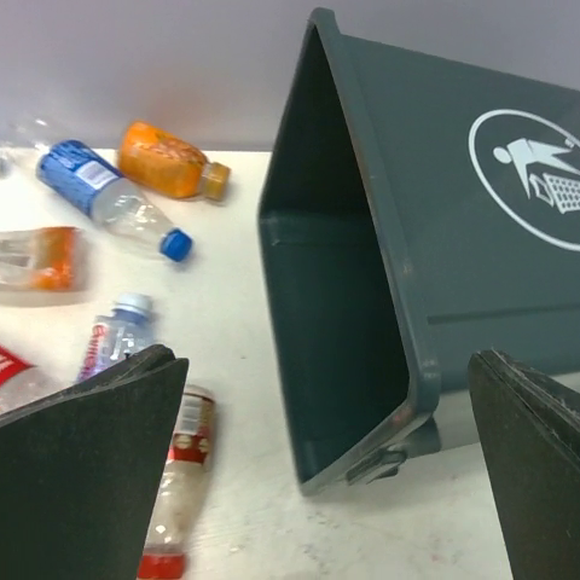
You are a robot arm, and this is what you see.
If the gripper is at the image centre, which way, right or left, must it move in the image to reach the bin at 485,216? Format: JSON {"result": "right"}
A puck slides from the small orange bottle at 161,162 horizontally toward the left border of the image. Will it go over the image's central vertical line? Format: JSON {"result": "no"}
